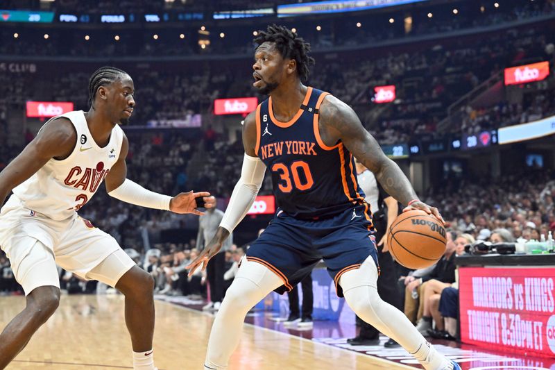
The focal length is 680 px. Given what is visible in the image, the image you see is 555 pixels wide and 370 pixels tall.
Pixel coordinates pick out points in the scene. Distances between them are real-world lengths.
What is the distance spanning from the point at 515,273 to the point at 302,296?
13.0 feet

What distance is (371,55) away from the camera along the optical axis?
125ft

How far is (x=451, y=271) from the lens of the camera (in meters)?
8.08

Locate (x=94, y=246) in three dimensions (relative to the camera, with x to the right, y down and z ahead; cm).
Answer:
(-121, 41, 451)

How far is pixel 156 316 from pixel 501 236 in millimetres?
6310

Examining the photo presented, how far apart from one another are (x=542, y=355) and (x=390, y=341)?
1479 millimetres

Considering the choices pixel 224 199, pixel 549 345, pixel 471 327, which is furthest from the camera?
pixel 224 199

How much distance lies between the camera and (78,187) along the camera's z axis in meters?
4.46

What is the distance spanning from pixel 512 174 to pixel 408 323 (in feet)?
80.2

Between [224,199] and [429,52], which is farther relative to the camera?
[429,52]

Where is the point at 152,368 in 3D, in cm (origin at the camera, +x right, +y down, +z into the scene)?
(-86, 127, 472)

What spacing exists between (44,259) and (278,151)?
155 cm

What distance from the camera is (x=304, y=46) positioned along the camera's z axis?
4.32 meters

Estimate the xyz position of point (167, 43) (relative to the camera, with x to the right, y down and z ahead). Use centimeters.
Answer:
(-649, -835, 4038)

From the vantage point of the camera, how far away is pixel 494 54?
3272 cm

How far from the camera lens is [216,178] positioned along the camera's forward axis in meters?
33.2

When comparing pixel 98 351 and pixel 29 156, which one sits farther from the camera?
pixel 98 351

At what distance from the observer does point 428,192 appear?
98.0 ft

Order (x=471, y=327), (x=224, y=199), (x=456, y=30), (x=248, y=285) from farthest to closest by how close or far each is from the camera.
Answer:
(x=456, y=30) → (x=224, y=199) → (x=471, y=327) → (x=248, y=285)

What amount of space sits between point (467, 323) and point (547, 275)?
146cm

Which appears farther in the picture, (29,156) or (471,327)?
(471,327)

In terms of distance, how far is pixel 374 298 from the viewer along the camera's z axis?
12.5 feet

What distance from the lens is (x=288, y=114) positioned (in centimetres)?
418
